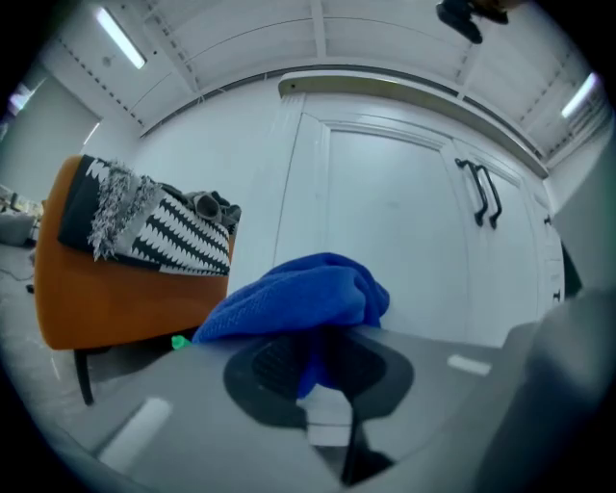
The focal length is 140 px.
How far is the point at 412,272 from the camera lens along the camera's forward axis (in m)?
0.133

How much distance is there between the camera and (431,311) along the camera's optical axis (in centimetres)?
12.1

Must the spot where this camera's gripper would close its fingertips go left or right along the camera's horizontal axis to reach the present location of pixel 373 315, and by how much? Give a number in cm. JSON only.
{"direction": "right", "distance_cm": 3.7}

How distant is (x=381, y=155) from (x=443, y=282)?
17.8cm

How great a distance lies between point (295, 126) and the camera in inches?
7.44

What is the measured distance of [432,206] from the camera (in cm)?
14.7

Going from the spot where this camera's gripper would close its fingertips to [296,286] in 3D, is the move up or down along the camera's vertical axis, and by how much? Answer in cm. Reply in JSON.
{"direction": "up", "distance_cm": 3.2}

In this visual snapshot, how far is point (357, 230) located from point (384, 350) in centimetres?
11.6

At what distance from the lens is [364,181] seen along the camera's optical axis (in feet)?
0.528

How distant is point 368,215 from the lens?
151 mm

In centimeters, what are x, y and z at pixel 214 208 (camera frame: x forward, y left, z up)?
(41.8, 31.6, 12.4)

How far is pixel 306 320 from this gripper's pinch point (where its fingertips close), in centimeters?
4.2

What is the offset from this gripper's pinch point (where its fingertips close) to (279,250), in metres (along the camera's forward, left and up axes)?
(0.038, 0.040, 0.048)

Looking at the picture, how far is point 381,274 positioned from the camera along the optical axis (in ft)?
0.447

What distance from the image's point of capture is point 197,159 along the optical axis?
90.6 cm

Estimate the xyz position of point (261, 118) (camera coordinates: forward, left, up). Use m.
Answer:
(0.913, 0.396, 1.025)

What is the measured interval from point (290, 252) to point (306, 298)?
77 mm

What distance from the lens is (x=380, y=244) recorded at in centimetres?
14.3

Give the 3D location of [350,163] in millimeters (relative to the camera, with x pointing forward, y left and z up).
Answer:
(169, -52, 107)

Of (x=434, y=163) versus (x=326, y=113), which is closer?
(x=434, y=163)

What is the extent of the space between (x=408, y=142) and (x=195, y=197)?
1.783ft

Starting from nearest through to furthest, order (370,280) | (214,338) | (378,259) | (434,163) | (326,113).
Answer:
(214,338) → (370,280) → (378,259) → (434,163) → (326,113)

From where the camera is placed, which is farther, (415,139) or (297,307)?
(415,139)

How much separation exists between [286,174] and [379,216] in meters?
0.121

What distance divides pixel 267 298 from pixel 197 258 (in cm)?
42.9

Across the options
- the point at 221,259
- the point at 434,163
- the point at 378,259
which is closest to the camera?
the point at 378,259

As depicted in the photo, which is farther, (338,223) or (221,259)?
(221,259)
